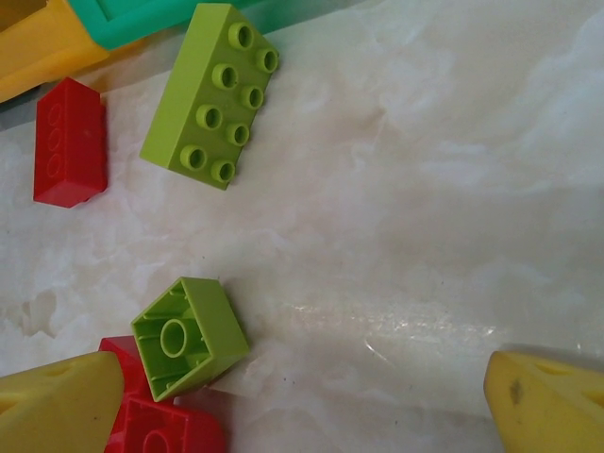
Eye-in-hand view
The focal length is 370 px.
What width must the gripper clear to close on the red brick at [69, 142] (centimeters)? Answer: A grasp on the red brick at [69, 142] requires a jaw opening of about 3.9 centimeters.
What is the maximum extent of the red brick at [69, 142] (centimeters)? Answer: The actual length of the red brick at [69, 142] is close to 7.0 centimeters.
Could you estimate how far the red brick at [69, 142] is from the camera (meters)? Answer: The depth of the red brick at [69, 142] is 0.191 meters.
